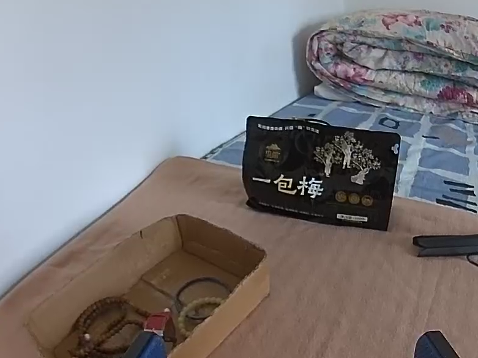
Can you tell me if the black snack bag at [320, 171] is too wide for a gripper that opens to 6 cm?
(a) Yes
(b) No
(a)

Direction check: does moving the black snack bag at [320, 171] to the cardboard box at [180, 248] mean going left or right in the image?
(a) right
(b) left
(b)

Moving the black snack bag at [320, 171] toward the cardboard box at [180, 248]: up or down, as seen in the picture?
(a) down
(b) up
(a)

